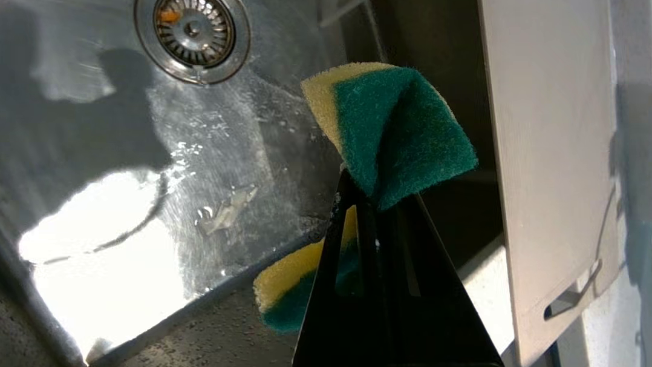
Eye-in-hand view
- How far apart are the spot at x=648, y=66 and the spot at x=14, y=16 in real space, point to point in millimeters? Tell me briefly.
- Roughly 632 mm.
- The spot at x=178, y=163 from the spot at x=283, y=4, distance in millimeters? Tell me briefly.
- Approximately 227 mm.
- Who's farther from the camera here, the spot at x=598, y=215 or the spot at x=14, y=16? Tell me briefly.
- That would be the spot at x=598, y=215.
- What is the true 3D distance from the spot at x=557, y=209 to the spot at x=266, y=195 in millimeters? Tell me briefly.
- Somewhere around 321 mm.
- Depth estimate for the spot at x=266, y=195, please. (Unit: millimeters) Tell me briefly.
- That's 469 mm.
